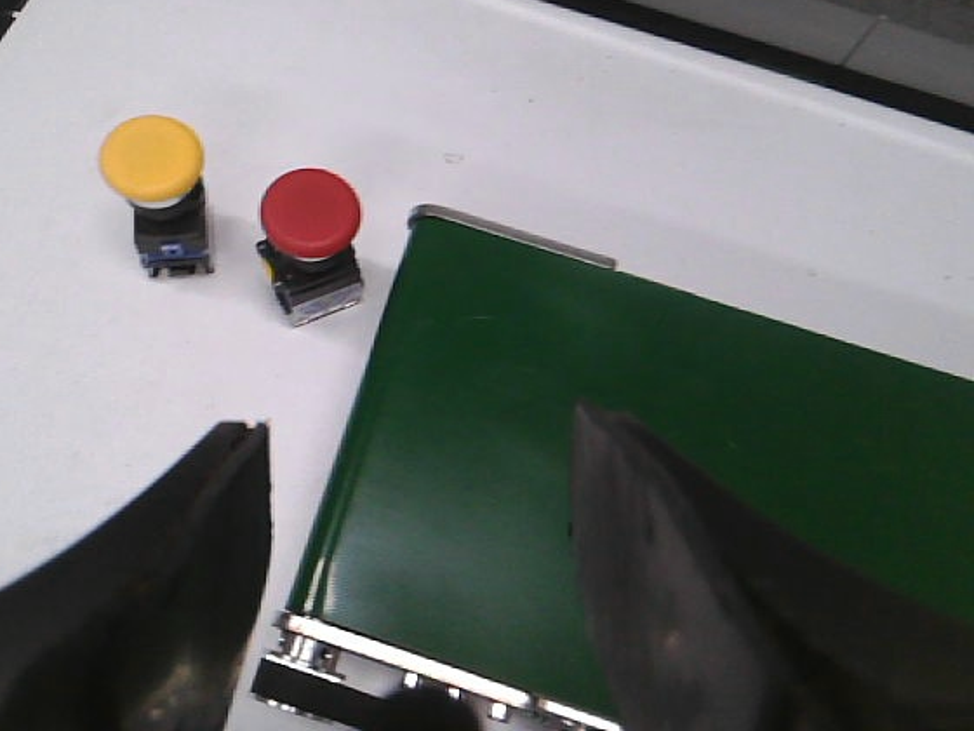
<question>What's the camera's distance to the yellow button at (x=152, y=157)?</question>
<answer>12.8 inches</answer>
<question>Could you tell me whether the yellow button at (x=152, y=157) would fit into a gap 2 inches wide? Reply YES or NO.</question>
<answer>YES</answer>
<question>What's the red button at (x=310, y=209)'s width?</question>
<answer>1.5 inches</answer>
